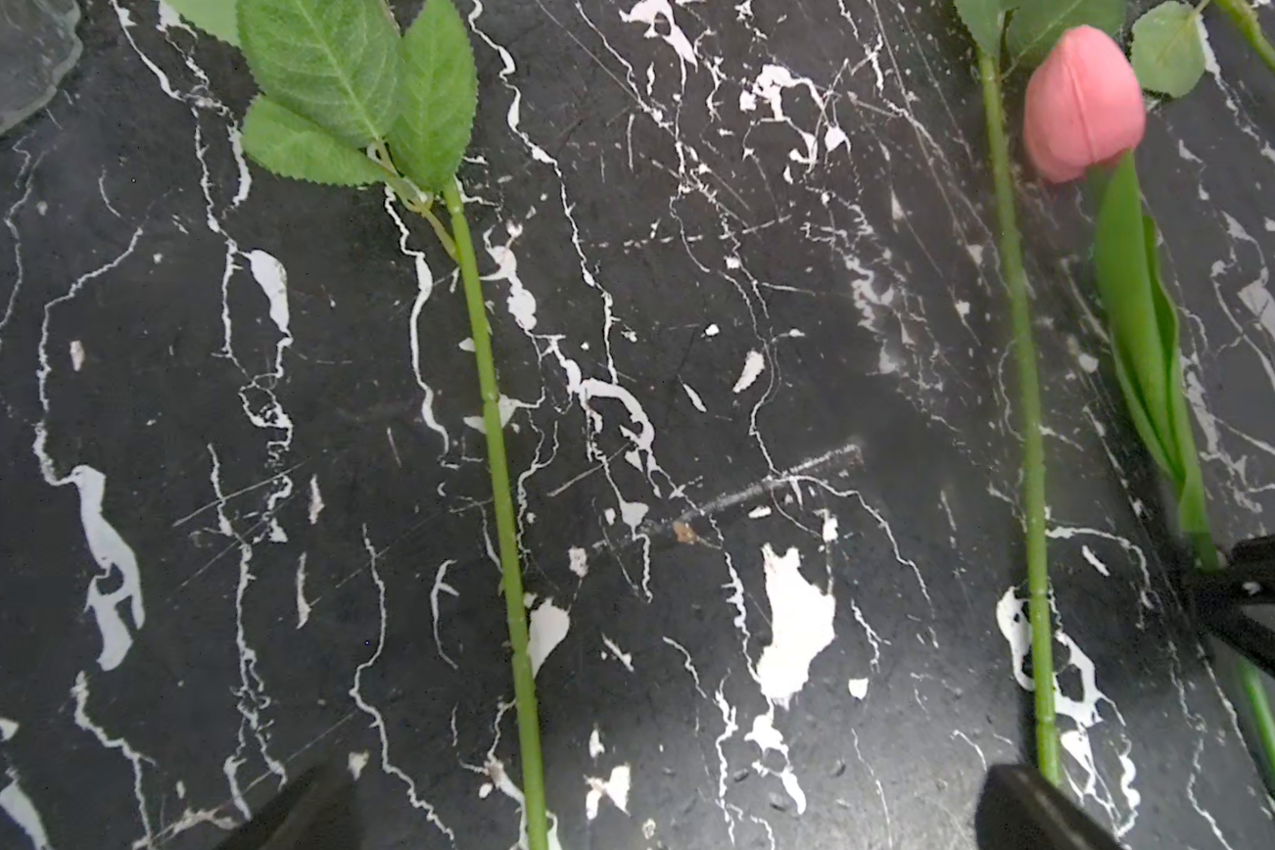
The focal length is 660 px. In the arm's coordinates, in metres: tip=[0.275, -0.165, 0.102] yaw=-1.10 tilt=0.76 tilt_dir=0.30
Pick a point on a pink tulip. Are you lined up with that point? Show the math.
Pink tulip: pixel (1084, 105)
Going straight down, the gripper lands at: (624, 715)
Gap right in the image ≈ 0.152 m
Gap up in the image ≈ 0.182 m
Image right, in the arm's axes = (cos(yaw), sin(yaw)) = (cos(-1.10), sin(-1.10)) = (0.454, -0.891)
Image up, in the arm's axes = (-sin(yaw), cos(yaw)) = (0.891, 0.454)
Move = gap right · image right + gap up · image up = 0.152 · (0.454, -0.891) + 0.182 · (0.891, 0.454) = (0.231, -0.053) m
Goal = tip + move = (0.275, -0.165) + (0.231, -0.053) = (0.506, -0.218) m
Length of the move = √(0.231² + (-0.053)²) = 0.237 m
Lined up (within 0.02 m)? 0.237 ≥ 0.02, so no
